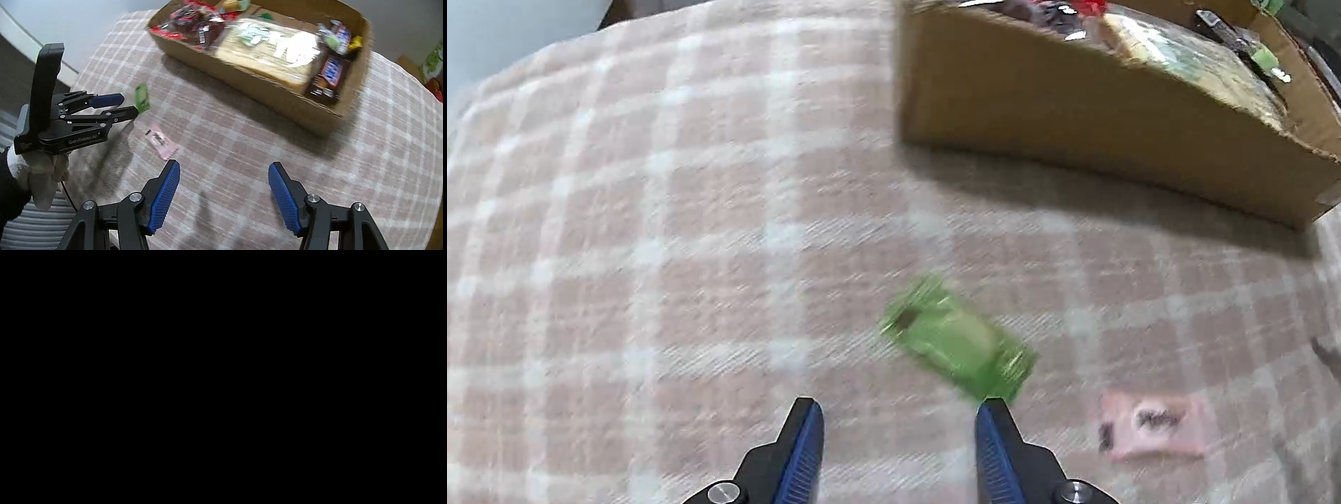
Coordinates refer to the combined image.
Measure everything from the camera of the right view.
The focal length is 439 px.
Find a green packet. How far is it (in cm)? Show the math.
Pixel: (953, 344)
Opposite edges: (899, 297), (1020, 391)
Span in the image = √((1020 − 899)² + (391 − 297)²) = 153 px
True span ≈ 4.7 cm
Depth = focal length × true span ÷ span in the image = 439 × 4.7 ÷ 153 = 13.5 cm
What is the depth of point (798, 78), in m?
0.161
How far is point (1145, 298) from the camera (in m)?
0.145
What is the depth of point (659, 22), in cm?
16.9
